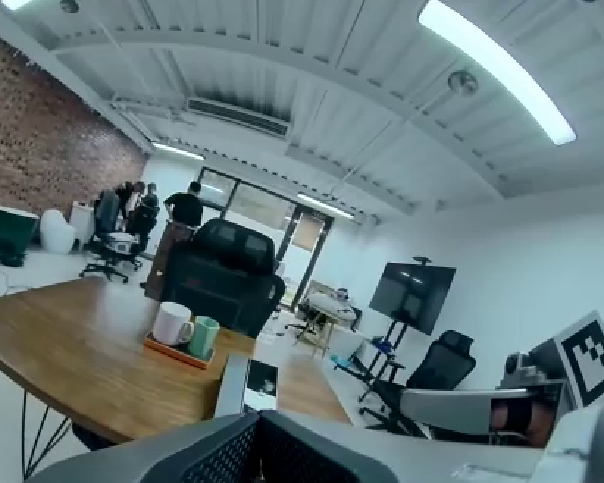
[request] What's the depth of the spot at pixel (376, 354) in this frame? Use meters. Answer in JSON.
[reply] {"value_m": 2.46}
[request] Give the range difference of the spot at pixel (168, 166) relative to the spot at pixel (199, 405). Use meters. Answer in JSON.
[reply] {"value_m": 3.87}
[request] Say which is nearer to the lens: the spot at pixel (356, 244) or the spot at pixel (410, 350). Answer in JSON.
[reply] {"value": "spot at pixel (410, 350)"}
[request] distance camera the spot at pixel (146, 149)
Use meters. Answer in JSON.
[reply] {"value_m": 3.96}
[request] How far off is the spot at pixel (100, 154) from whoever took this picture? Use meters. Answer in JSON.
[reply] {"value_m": 2.88}
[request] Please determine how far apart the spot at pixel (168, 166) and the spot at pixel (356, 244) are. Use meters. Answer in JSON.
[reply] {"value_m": 4.17}
